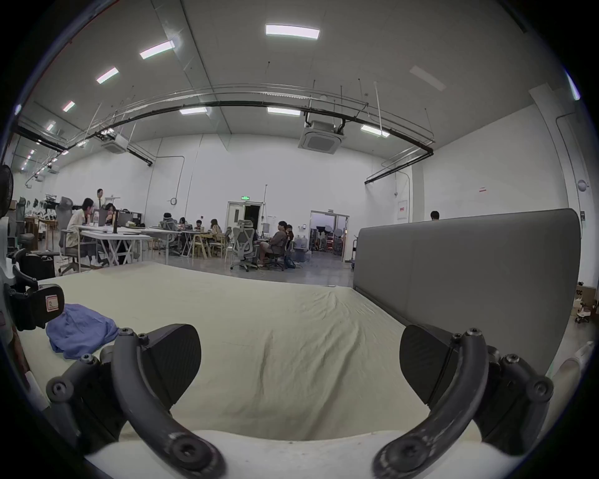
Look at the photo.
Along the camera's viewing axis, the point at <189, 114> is 500.4 centimetres out.
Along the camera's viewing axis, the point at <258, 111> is 537.5 centimetres out.
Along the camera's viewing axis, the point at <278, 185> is 727.7 centimetres out.
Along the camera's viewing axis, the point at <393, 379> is 35.4 centimetres out.
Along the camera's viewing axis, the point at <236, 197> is 702.6 centimetres out.
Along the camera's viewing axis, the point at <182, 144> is 648.3 centimetres out.
